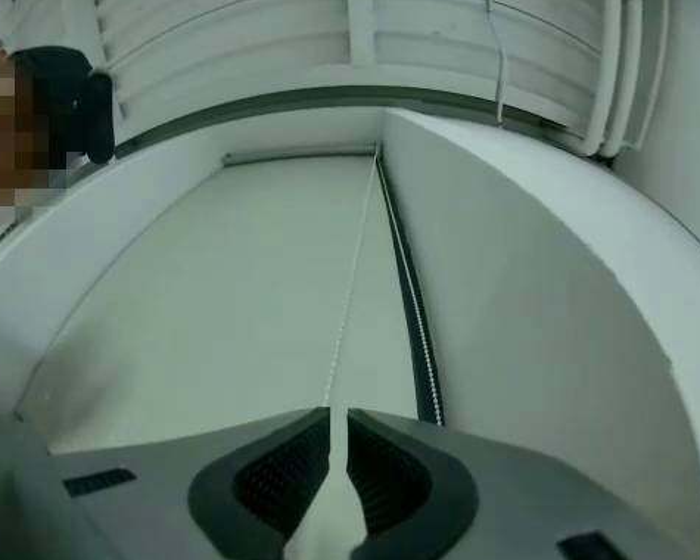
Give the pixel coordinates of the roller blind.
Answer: (214, 314)
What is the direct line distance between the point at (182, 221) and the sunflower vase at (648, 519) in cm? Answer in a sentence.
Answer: The camera can't see the sunflower vase from here.
